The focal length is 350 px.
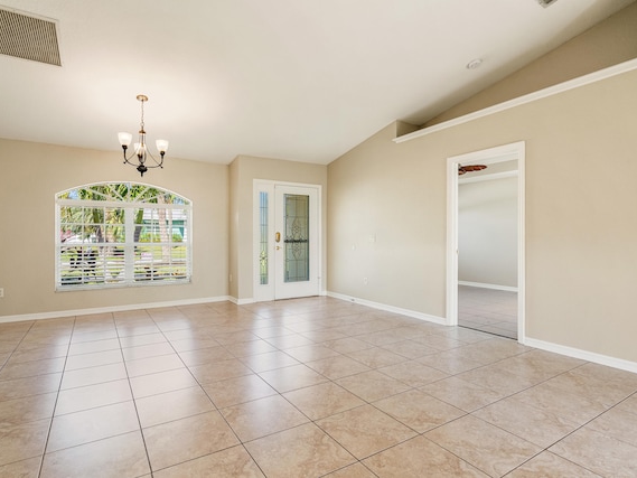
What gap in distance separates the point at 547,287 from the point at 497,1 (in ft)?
9.41

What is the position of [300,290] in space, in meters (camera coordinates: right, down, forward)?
(-0.35, 1.00, 6.82)

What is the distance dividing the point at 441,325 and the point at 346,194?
115 inches

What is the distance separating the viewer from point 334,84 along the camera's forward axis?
171 inches

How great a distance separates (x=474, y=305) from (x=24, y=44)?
691 centimetres

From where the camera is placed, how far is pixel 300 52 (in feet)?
12.1

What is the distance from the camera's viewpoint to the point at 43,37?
3107mm

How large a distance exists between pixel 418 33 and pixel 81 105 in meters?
3.97

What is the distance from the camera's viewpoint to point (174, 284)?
239 inches

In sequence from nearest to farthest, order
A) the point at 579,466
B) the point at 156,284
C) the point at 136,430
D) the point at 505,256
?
the point at 579,466 → the point at 136,430 → the point at 156,284 → the point at 505,256

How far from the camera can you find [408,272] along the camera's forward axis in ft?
17.4

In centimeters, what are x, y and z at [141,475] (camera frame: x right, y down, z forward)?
(-89, 119, 176)

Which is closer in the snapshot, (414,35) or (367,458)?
(367,458)

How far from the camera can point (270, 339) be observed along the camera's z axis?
410 cm

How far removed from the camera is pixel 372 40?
363 centimetres

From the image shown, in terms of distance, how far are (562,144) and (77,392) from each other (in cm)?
497

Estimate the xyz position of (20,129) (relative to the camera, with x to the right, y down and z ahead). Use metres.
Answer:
(-4.00, -1.47, 4.68)

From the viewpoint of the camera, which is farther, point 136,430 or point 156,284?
point 156,284

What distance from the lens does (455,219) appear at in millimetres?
4734

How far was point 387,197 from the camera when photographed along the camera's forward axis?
18.6 ft

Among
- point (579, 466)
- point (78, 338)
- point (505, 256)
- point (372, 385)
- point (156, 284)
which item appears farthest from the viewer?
point (505, 256)

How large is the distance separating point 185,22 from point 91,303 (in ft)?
14.5

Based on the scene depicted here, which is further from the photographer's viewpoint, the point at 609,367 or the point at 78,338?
the point at 78,338
